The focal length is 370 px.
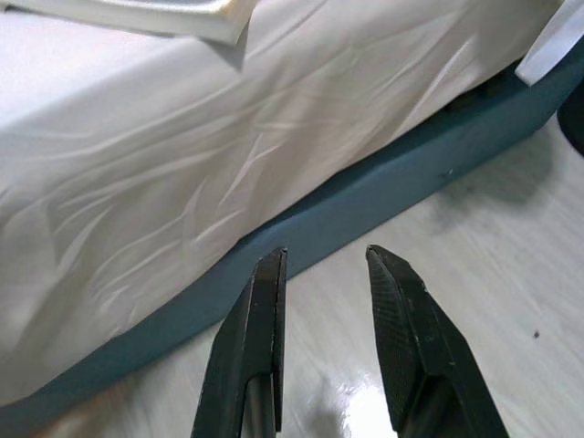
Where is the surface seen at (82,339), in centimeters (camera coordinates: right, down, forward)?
(-20.2, 11.8, 35.7)

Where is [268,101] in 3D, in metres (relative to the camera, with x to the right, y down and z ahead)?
(-0.018, -0.089, 0.288)

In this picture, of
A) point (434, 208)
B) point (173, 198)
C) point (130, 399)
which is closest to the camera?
point (173, 198)

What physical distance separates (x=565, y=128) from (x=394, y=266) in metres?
0.840

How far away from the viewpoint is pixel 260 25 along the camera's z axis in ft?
0.827

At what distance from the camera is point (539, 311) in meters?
0.558

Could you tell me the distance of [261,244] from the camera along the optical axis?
44.5 cm

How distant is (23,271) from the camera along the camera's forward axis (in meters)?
0.275

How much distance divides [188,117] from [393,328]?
22.3 cm

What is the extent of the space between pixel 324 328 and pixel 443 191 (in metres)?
0.335

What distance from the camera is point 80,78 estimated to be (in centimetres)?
23.5

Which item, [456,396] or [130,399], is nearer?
[456,396]

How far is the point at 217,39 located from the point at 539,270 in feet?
1.957

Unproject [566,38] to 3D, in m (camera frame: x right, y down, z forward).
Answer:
(0.213, -0.138, 0.290)

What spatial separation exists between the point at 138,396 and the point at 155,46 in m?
0.511

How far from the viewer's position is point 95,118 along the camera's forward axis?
238 mm

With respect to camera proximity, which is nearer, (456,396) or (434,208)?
(456,396)

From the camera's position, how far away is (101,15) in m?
0.254

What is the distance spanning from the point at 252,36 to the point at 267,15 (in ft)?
0.060

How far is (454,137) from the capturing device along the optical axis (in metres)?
0.504

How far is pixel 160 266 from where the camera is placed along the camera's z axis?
1.132 feet

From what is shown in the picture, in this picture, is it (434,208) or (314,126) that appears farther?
(434,208)

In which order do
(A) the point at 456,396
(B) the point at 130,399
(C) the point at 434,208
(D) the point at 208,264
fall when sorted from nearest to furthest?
1. (A) the point at 456,396
2. (D) the point at 208,264
3. (B) the point at 130,399
4. (C) the point at 434,208
